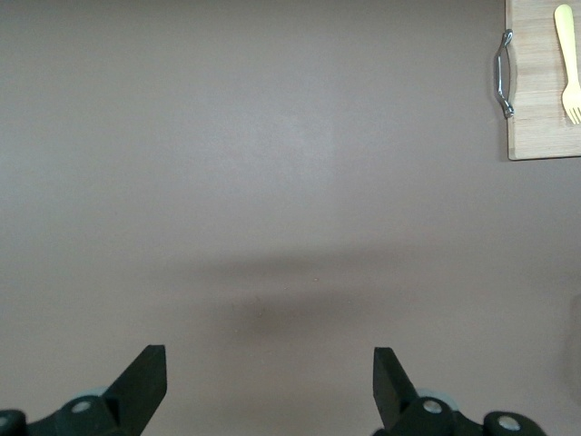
Can you measure the surface at (175, 272) to the surface at (320, 202)? Tell me briefly. Answer: Straight line: 23.5 centimetres.
What's the as-the-crow-flies distance from the surface at (155, 81) to the surface at (280, 341)? Tell me briefly. Answer: Just about 41.6 centimetres.
Distance from camera to the surface at (172, 304): does it exceed 100 centimetres? Reply YES or NO. Answer: NO
Could you estimate how far the surface at (175, 272) is from the camera? Tell me briefly. Answer: It's 51.3 centimetres away.
Tell me the distance from the viewpoint to the surface at (280, 341). Tell me briefly. Answer: 52.2 centimetres.
What is the distance between the camera and the surface at (308, 82)? Tell me briefly. Answer: 49.5 centimetres, roughly.
